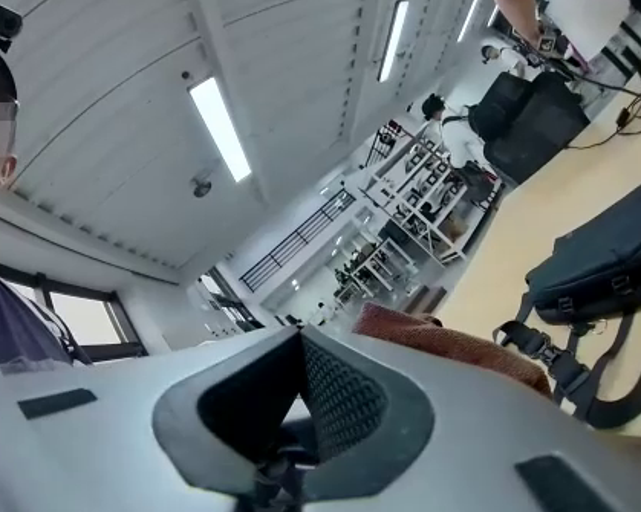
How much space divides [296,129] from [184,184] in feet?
5.32

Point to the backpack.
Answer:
(621,254)

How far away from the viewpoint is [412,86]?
3.81 m

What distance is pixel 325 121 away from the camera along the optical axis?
311.1 cm

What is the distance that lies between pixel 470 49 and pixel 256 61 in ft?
16.26

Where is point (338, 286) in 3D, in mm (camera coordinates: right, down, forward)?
(302, 506, 3819)

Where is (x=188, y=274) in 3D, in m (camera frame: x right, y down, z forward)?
(-2.073, 0.339, 3.366)

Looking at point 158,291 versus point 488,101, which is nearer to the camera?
point 488,101

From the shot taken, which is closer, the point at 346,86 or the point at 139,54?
the point at 139,54

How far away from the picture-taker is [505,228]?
784mm

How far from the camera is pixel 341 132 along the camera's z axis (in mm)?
3720

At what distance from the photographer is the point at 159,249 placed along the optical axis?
8.651 feet

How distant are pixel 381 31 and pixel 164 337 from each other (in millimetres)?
4297

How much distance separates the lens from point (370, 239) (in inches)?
149.06

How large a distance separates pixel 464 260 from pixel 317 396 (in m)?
3.63

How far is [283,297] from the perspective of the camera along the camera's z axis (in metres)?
3.85

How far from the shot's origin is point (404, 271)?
3722 millimetres

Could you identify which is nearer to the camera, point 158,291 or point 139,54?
point 139,54
